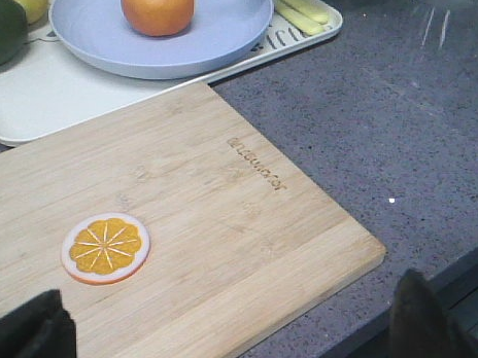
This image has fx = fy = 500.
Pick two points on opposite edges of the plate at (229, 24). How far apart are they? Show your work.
True size ≈ 19.8 cm
Edges: (59, 37), (262, 37)
Size in the image = 262 − 59 = 203 px
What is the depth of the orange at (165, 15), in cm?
49.3
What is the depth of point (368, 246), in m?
0.346
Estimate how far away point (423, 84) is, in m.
0.481
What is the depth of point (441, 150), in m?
0.421
